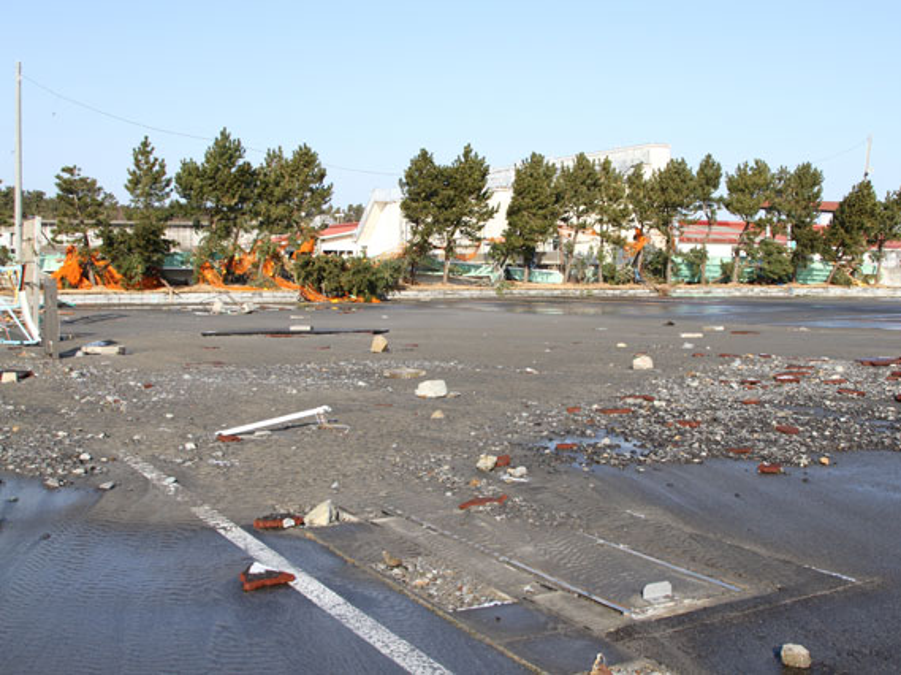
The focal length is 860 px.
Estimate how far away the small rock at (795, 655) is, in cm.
385.4
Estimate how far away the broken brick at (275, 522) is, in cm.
578.9
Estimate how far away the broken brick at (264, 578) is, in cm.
472.3
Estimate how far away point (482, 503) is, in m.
6.39
